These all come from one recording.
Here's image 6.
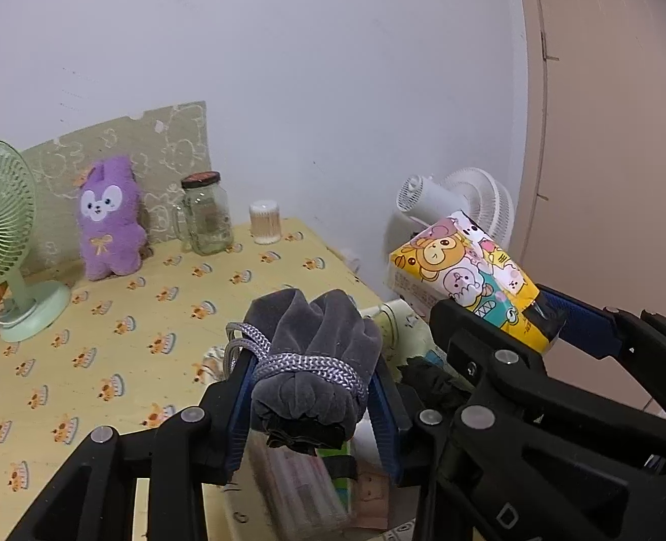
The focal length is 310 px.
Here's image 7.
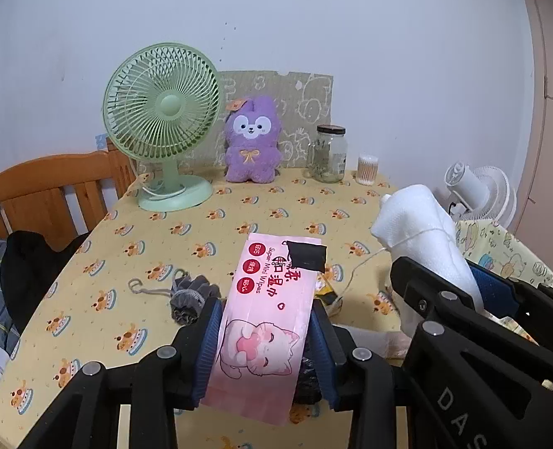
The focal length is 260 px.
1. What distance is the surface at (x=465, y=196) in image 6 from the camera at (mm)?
692
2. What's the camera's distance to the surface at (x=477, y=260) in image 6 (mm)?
117
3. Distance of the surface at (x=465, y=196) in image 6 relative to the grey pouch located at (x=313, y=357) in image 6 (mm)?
714
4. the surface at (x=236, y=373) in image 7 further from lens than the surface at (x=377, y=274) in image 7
no
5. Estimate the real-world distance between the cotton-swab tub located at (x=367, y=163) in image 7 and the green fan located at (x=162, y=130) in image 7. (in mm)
489
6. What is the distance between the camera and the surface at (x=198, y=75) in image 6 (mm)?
478
